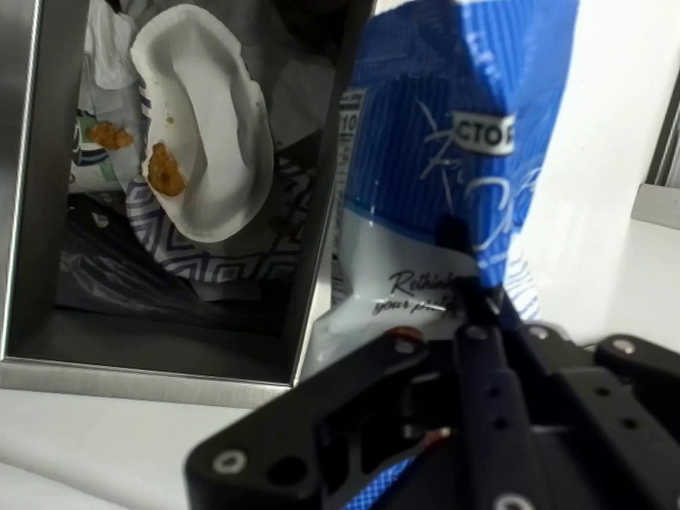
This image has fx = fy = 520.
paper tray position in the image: (236, 169)
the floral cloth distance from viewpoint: Not found
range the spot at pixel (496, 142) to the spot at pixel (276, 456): 9 cm
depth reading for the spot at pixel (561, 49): 13 cm
